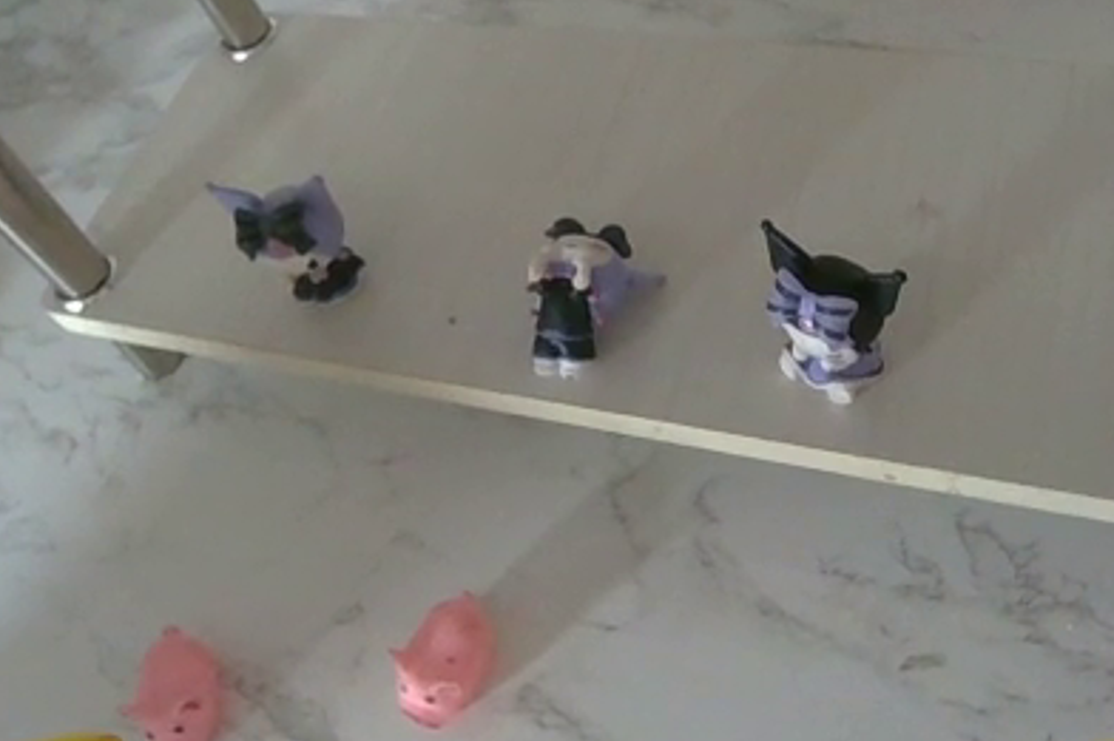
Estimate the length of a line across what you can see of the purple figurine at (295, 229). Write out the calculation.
Actual span ≈ 4.0 cm
Opposite edges: (245, 255), (339, 208)
Span in pixels = sqrt((339 - 245)^2 + (255 - 208)^2) = 105 px
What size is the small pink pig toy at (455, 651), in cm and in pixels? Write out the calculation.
Actual span ≈ 4.4 cm
Opposite edges: (400, 706), (487, 620)
Span in pixels = sqrt((487 - 400)^2 + (706 - 620)^2) = 122 px
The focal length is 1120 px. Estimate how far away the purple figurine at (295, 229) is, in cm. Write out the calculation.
Distance = focal length * actual span / span in pixels = 1120 * 4.0 / 105 = 42.7 cm
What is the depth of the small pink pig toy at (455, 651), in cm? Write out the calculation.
Distance = focal length * actual span / span in pixels = 1120 * 4.4 / 122 = 40.4 cm
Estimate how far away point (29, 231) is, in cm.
45.9
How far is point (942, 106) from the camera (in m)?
0.457
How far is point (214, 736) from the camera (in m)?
0.440
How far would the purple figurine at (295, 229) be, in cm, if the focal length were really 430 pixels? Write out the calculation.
Distance = focal length * actual span / span in pixels = 430 * 4.0 / 105 = 16.4 cm
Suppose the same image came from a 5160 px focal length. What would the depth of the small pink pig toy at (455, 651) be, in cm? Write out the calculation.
Distance = focal length * actual span / span in pixels = 5160 * 4.4 / 122 = 186.1 cm
